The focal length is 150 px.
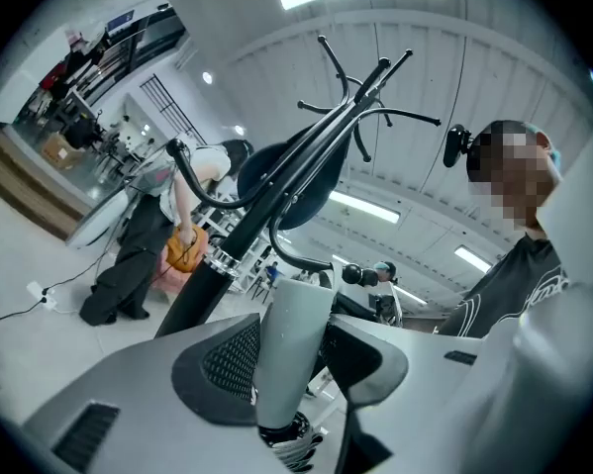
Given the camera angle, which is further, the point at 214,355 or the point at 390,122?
the point at 390,122

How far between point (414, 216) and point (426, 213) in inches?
9.15

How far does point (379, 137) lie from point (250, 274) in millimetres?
3558

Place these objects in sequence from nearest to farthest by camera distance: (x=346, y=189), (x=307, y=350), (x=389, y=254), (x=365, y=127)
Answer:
(x=307, y=350) → (x=365, y=127) → (x=346, y=189) → (x=389, y=254)

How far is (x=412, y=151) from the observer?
52.29 inches

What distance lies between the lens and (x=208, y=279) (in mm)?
148

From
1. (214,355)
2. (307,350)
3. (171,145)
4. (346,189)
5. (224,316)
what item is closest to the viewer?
(214,355)

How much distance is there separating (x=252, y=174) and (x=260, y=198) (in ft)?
0.15

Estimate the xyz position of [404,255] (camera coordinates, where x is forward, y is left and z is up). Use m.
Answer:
(3.055, -2.509, -0.427)

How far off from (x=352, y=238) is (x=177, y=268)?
137.39 inches

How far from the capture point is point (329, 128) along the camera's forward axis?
22.1 cm

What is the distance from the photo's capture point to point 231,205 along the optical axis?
0.556 feet

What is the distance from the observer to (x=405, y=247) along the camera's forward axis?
9.230ft

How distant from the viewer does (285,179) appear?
0.629 feet

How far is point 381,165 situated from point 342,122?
6.536ft

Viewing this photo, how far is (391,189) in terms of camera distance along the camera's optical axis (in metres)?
1.83

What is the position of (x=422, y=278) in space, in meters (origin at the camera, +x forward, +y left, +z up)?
(2.994, -3.085, -1.000)

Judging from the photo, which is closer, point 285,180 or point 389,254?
point 285,180

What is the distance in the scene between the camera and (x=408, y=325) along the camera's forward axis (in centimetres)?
419.0

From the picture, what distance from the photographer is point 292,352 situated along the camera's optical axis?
7.4 centimetres

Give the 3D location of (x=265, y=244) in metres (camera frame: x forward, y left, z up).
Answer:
(3.520, 0.735, -0.190)

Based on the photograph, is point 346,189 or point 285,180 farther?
point 346,189
